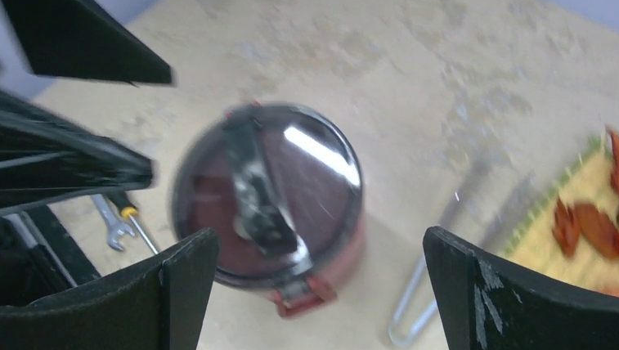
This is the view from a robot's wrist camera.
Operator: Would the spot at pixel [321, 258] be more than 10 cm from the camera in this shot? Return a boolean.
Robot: true
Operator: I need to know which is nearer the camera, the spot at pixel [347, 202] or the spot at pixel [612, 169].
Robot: the spot at pixel [347, 202]
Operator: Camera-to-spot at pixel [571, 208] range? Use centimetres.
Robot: 36.7 cm
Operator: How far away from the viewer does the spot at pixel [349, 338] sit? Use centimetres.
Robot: 37.4 cm
